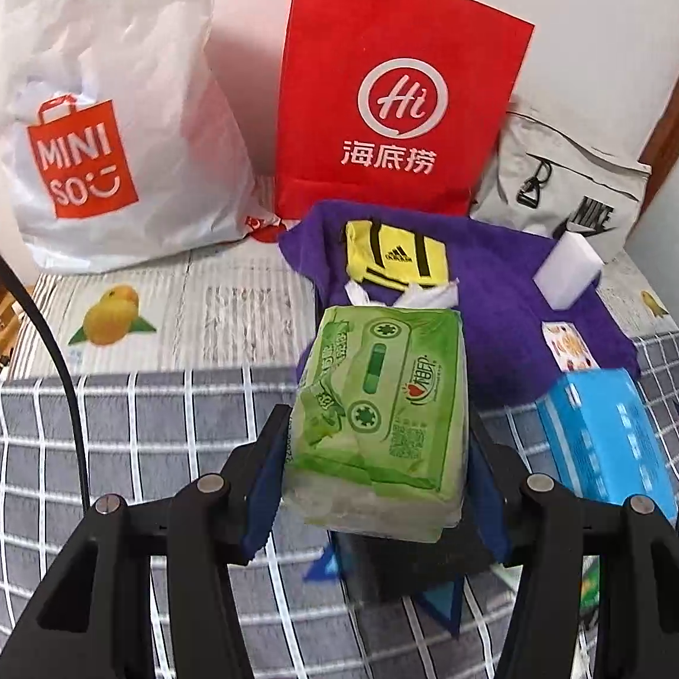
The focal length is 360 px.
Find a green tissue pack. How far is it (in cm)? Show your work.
Location: (378, 437)
Edge pixels: (291, 414), (466, 428)
Size in the image = √((466 - 291)² + (428 - 414)²) = 176 px
Physical size ≈ 5.1 cm
Depth = focal length · physical size / size in the image = 360 · 5.1 / 176 = 10.4 cm
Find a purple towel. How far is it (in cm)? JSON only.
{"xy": [513, 368], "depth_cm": 27.4}
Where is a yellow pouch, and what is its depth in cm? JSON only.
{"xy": [384, 255], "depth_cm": 34.5}
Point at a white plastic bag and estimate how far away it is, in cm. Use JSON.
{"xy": [125, 157], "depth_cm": 19.2}
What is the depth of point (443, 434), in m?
0.097
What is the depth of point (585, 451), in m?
0.235
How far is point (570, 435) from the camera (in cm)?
25.5
